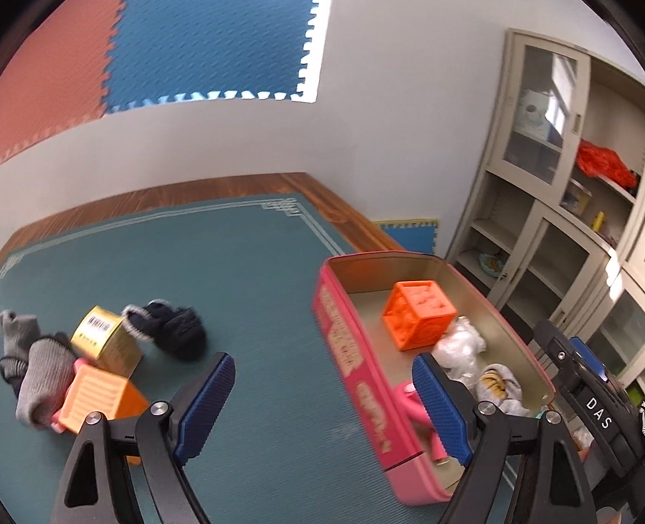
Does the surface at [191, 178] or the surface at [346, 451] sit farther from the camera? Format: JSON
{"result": "surface at [191, 178]"}
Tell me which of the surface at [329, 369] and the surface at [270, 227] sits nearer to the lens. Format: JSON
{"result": "surface at [329, 369]"}
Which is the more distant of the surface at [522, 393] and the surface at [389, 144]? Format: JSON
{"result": "surface at [389, 144]"}
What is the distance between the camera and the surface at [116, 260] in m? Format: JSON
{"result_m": 0.304}
